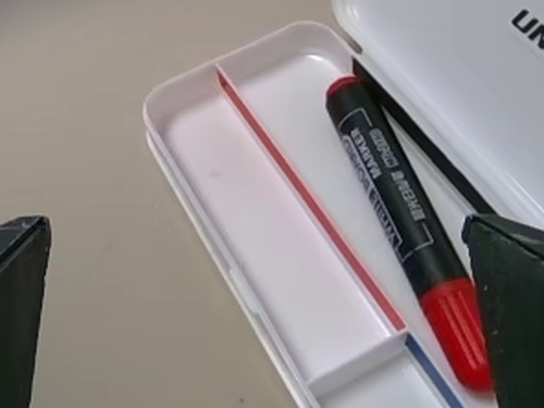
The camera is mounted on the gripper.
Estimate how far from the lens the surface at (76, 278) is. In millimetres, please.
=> 256 mm
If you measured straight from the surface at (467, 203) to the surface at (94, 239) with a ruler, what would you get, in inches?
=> 5.2 in
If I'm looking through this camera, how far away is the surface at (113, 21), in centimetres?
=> 32.8 cm
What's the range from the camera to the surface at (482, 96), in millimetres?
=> 251 mm
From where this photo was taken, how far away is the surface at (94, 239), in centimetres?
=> 26.4 cm
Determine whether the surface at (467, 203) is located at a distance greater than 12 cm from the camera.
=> yes
